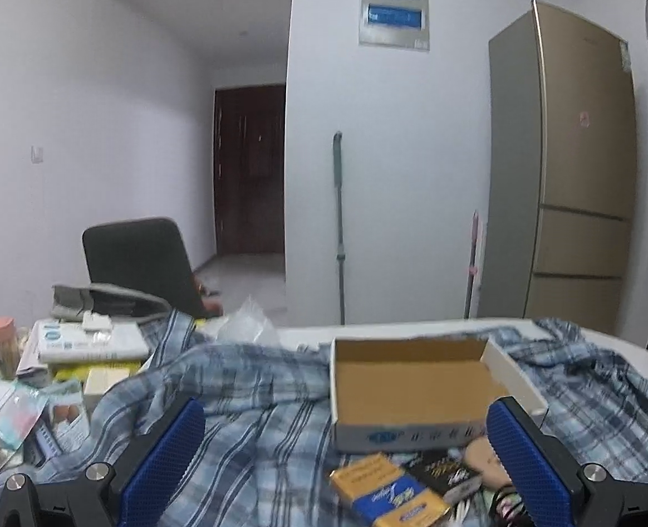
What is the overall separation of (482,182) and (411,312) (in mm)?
726

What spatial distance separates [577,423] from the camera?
30.7cm

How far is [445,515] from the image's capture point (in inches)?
7.25

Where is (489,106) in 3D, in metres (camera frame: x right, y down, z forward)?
(0.769, -0.776, 1.384)

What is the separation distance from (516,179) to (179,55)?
320.9 cm

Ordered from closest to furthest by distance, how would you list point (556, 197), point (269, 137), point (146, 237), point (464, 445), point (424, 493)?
point (424, 493)
point (464, 445)
point (146, 237)
point (556, 197)
point (269, 137)

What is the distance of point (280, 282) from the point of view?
338.9 centimetres

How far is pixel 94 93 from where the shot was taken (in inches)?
63.85

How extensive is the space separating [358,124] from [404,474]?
4.759 feet

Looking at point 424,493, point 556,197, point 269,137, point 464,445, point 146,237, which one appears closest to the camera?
point 424,493

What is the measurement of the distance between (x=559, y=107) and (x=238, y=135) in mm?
3730

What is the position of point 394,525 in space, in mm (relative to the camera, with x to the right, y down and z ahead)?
(45, 175, 178)

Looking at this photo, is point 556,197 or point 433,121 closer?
point 556,197

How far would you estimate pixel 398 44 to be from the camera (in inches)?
52.61

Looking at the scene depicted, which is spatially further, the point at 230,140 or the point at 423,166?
the point at 230,140

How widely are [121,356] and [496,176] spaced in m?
1.545

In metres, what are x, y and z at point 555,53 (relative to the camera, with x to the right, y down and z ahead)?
(0.813, -0.804, 0.857)

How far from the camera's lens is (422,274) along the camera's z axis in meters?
1.587

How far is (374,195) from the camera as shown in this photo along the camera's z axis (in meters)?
1.513

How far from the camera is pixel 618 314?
3.919ft

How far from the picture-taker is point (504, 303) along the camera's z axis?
51.80 inches

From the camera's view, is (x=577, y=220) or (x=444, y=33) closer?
(x=577, y=220)

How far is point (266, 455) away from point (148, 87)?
295.4cm
